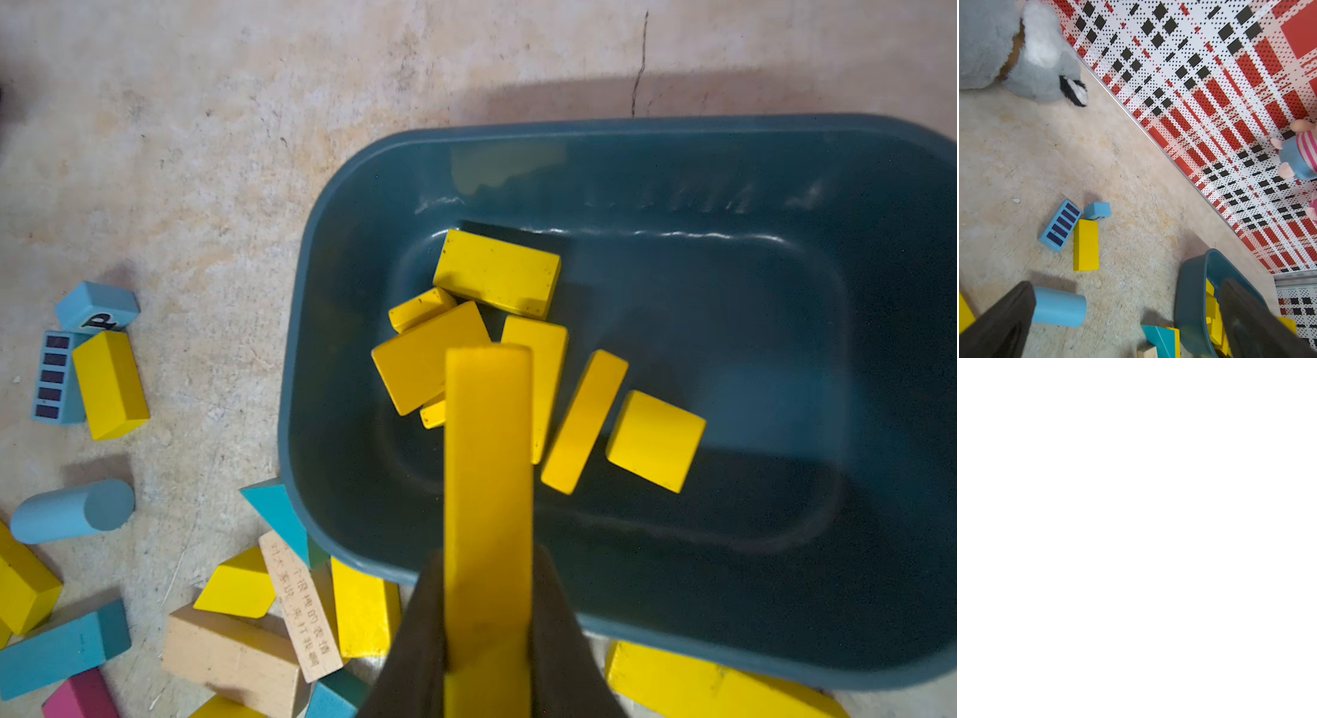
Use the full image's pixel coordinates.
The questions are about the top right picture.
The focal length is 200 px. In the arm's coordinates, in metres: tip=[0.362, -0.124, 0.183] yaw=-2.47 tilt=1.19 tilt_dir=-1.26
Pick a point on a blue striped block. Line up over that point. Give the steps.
Blue striped block: at (1060, 225)
Going straight down, the gripper lands at: (1012, 306)
Gap right in the picture: about 0.027 m
Gap up in the picture: about 0.082 m
Picture right, in the arm's axes = (cos(yaw), sin(yaw)) = (cos(-2.47), sin(-2.47)) = (-0.783, -0.622)
Picture up, in the arm's axes = (-sin(yaw), cos(yaw)) = (0.622, -0.783)
Move = gap right * picture right + gap up * picture up = 0.027 * (-0.783, -0.622) + 0.082 * (0.622, -0.783) = (0.030, -0.081) m
Target = tip + move = (0.362, -0.124) + (0.030, -0.081) = (0.392, -0.205) m
Distance to move = sqrt(0.030^2 + (-0.081)^2) = 0.086 m
Lined up already (within 0.02 m)? 0.086 >= 0.02, so no
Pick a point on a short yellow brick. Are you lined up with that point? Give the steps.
Short yellow brick: at (1086, 244)
Going straight down, the gripper lands at: (1012, 306)
Gap right in the picture: about 0.066 m
Gap up in the picture: about 0.067 m
Picture right, in the arm's axes = (cos(yaw), sin(yaw)) = (cos(-2.47), sin(-2.47)) = (-0.783, -0.622)
Picture up, in the arm's axes = (-sin(yaw), cos(yaw)) = (0.622, -0.783)
Move = gap right * picture right + gap up * picture up = 0.066 * (-0.783, -0.622) + 0.067 * (0.622, -0.783) = (-0.010, -0.094) m
Target = tip + move = (0.362, -0.124) + (-0.010, -0.094) = (0.352, -0.218) m
Distance to move = sqrt((-0.010)^2 + (-0.094)^2) = 0.095 m
Lined up (within 0.02 m)? 0.095 >= 0.02, so no
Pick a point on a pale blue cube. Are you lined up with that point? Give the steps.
Pale blue cube: at (1097, 210)
Going straight down, the gripper lands at: (1012, 306)
Gap right in the picture: about 0.070 m
Gap up in the picture: about 0.109 m
Picture right, in the arm's axes = (cos(yaw), sin(yaw)) = (cos(-2.47), sin(-2.47)) = (-0.783, -0.622)
Picture up, in the arm's axes = (-sin(yaw), cos(yaw)) = (0.622, -0.783)
Move = gap right * picture right + gap up * picture up = 0.070 * (-0.783, -0.622) + 0.109 * (0.622, -0.783) = (0.013, -0.129) m
Target = tip + move = (0.362, -0.124) + (0.013, -0.129) = (0.375, -0.253) m
Distance to move = sqrt(0.013^2 + (-0.129)^2) = 0.130 m
Lined up (within 0.02 m)? 0.130 >= 0.02, so no
